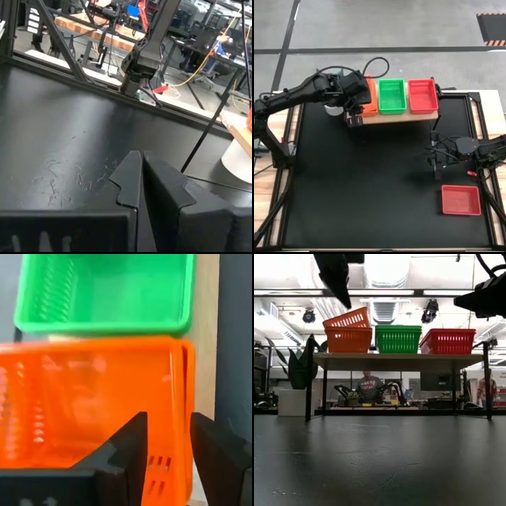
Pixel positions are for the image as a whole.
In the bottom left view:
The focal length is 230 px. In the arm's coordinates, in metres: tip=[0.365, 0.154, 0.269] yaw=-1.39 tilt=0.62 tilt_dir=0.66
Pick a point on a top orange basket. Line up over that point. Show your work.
Top orange basket: at (69, 400)
Where the gripper would land: (210, 425)
Error right in the image ≈ -0.162 m
Error up in the image ≈ 0.031 m
Image right, in the arm's axes = (cos(yaw), sin(yaw)) = (cos(-1.39), sin(-1.39)) = (0.180, -0.984)
Image up, in the arm's axes = (-sin(yaw), cos(yaw)) = (0.984, 0.180)
Move = error right × image right + error up × image up = -0.162 × (0.180, -0.984) + 0.031 × (0.984, 0.180) = (0.001, 0.165) m
New position = tip + move = (0.365, 0.154) + (0.001, 0.165) = (0.366, 0.319) m
Length of the move = √(0.001² + 0.165²) = 0.165 m
Lined up to begin with (within 0.02 m)? 0.165 ≥ 0.02, so no
